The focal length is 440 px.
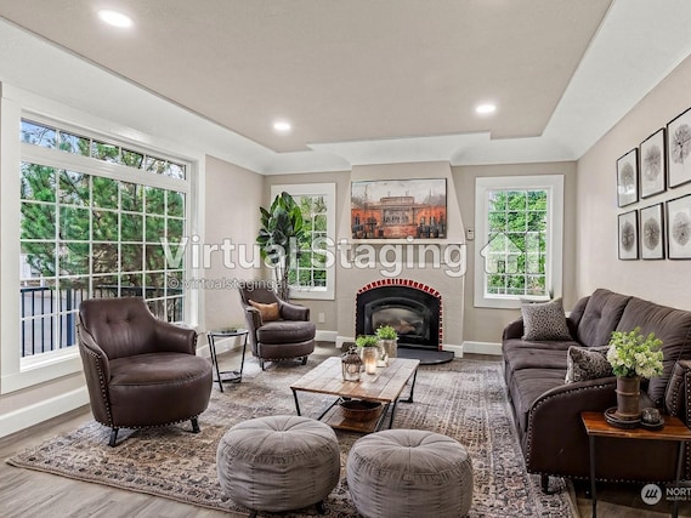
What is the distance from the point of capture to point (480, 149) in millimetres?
5490

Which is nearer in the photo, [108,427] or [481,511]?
[481,511]

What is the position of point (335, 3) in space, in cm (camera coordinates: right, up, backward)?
(-5, 136, -233)

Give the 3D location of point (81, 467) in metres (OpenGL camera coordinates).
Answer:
(-1.56, -1.24, -2.62)

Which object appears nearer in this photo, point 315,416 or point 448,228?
point 315,416

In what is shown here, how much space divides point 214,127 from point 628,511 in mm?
4634

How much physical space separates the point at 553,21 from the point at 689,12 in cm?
70

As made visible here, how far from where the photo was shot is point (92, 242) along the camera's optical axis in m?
3.98

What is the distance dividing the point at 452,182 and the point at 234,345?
3596mm

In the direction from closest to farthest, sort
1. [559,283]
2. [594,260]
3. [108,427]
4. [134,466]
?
1. [134,466]
2. [108,427]
3. [594,260]
4. [559,283]

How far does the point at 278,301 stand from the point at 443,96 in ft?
10.4

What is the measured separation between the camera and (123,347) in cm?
346

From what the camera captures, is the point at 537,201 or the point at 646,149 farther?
the point at 537,201

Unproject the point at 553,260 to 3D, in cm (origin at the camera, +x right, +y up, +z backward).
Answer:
(263, -2, -549)

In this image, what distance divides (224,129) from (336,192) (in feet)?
6.82

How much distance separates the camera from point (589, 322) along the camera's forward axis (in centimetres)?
380

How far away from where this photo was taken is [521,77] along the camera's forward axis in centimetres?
330

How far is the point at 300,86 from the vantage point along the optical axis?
3.55 meters

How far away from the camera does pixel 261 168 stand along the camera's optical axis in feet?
21.5

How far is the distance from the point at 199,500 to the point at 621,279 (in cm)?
371

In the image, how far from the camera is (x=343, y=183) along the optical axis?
638cm

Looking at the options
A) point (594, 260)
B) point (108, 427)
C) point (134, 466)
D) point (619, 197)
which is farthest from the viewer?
point (594, 260)

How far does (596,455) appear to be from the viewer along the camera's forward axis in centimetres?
217
